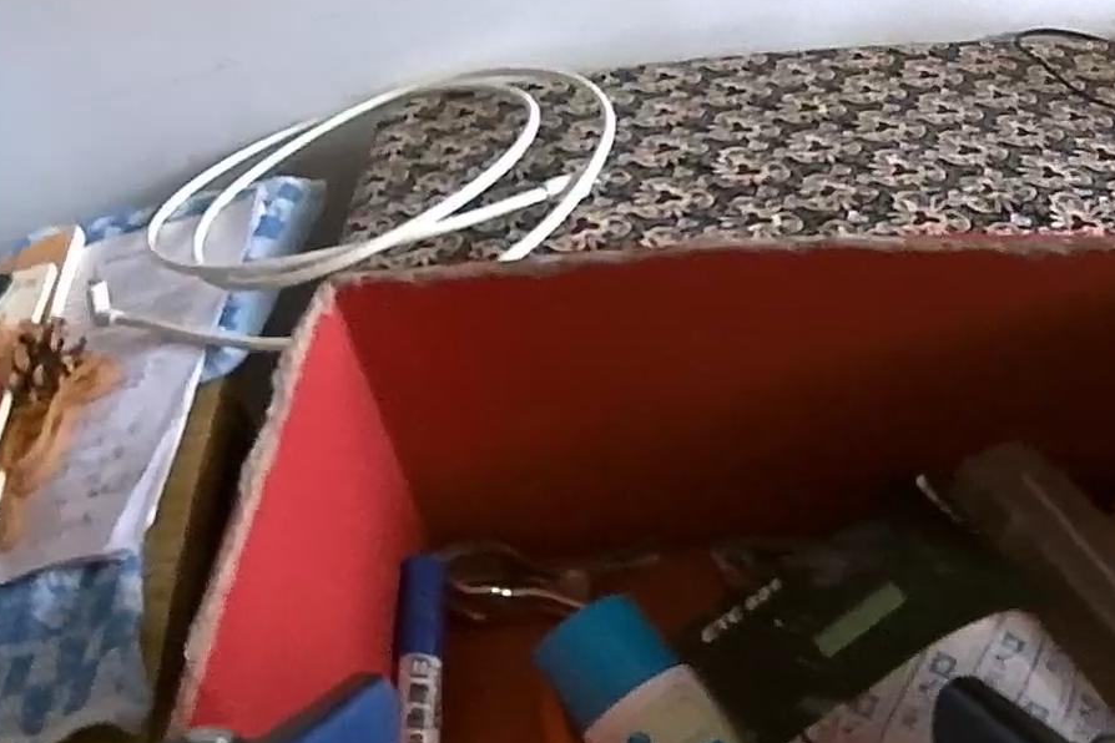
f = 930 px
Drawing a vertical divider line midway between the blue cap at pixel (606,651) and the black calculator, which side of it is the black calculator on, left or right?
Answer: right
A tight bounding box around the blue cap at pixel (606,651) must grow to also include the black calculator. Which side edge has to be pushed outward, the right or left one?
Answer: right
